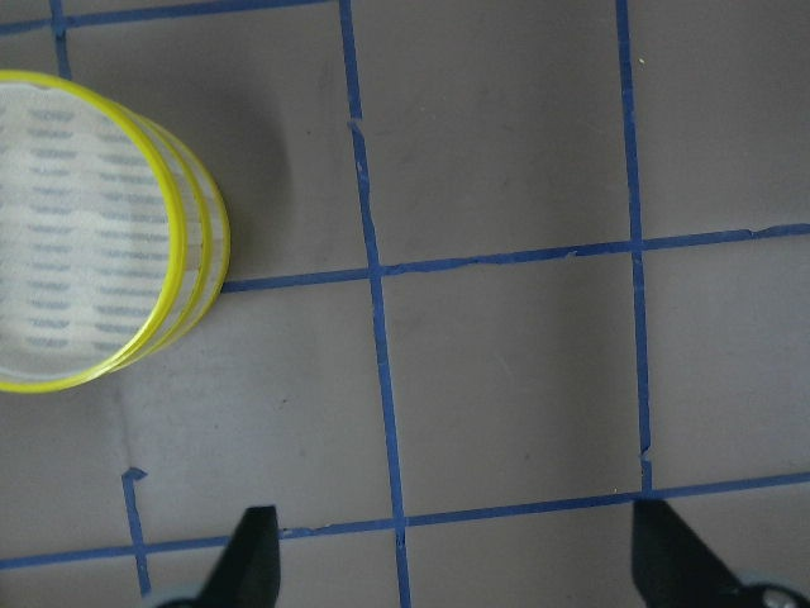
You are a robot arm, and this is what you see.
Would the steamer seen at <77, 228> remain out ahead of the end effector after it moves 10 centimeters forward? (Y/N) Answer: Y.
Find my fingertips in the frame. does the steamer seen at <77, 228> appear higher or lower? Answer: Higher.
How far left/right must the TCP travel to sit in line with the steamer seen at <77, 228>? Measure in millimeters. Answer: left by 253
